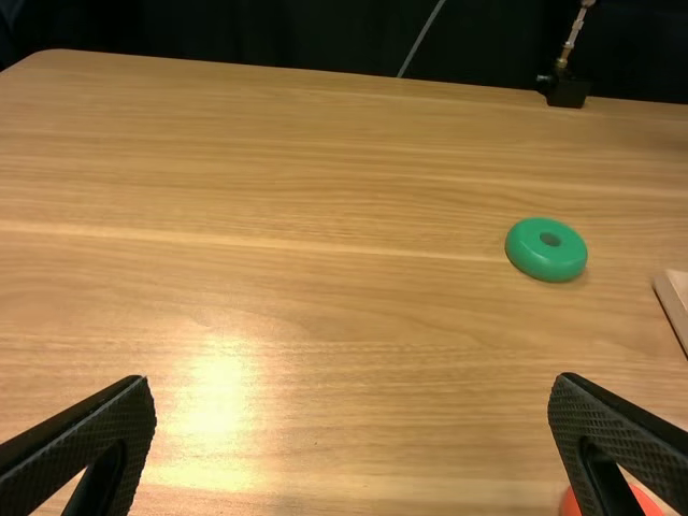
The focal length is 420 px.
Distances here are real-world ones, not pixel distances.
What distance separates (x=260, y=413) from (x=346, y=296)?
0.311 ft

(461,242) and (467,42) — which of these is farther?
(467,42)

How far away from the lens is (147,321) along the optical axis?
25.1 centimetres

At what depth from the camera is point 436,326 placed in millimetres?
266

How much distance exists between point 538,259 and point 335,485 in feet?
0.67

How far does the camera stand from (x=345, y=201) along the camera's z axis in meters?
0.36

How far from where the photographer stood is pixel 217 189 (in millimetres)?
353

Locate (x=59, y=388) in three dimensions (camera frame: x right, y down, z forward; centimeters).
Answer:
(-15.0, 6.9, 21.6)

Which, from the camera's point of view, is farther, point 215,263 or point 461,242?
point 461,242

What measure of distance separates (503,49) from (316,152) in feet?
1.44

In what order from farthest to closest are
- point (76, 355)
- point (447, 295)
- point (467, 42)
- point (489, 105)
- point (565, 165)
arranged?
point (467, 42)
point (489, 105)
point (565, 165)
point (447, 295)
point (76, 355)

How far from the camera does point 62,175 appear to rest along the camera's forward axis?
0.35 meters

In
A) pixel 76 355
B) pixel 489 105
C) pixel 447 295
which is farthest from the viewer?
pixel 489 105

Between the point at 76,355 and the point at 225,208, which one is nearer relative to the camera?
the point at 76,355

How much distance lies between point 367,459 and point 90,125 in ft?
1.35

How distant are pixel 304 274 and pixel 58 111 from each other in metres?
0.34

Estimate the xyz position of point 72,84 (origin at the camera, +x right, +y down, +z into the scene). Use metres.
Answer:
(-0.317, -0.198, 0.480)

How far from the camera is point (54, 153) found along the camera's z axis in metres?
0.37

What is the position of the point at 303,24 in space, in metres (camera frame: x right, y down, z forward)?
(-0.070, -0.368, 0.662)

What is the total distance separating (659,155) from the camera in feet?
1.54

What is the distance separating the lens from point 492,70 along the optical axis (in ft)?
2.24

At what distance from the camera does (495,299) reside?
28.7 cm

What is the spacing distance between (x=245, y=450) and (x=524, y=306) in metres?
0.20
